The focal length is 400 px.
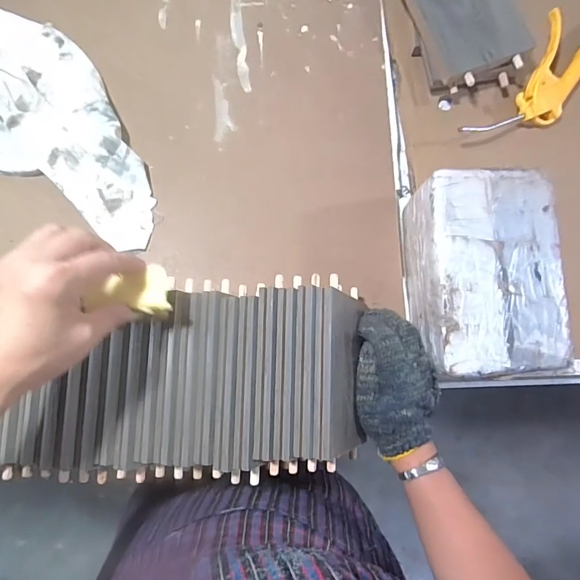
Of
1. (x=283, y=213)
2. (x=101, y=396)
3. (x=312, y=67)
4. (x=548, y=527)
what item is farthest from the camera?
(x=548, y=527)

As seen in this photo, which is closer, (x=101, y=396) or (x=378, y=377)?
(x=101, y=396)

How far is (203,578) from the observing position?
0.22 m

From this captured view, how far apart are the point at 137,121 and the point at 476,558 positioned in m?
0.59

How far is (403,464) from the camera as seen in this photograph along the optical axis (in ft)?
1.28

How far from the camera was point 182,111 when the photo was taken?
0.51 metres

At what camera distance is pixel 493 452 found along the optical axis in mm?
1395

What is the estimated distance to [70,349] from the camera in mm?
259

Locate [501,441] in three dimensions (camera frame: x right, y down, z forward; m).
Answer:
(0.753, 0.550, 1.404)

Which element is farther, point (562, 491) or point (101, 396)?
point (562, 491)

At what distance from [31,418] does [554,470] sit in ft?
5.51

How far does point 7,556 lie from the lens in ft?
3.90

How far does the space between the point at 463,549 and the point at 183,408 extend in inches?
10.95

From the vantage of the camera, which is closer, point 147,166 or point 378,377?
point 378,377

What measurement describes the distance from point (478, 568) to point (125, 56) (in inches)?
26.64

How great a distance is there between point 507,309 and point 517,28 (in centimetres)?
35.7

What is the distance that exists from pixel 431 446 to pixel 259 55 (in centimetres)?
50.6

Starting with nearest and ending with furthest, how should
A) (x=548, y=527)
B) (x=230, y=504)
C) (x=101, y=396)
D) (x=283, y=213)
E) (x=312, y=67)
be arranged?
(x=101, y=396) → (x=230, y=504) → (x=283, y=213) → (x=312, y=67) → (x=548, y=527)

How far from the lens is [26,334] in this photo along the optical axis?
237mm

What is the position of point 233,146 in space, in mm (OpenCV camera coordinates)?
(-71, -170, 499)

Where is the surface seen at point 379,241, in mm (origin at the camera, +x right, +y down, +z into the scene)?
(105, -54, 482)

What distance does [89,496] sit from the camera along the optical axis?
4.153 feet

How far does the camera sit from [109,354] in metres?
0.34
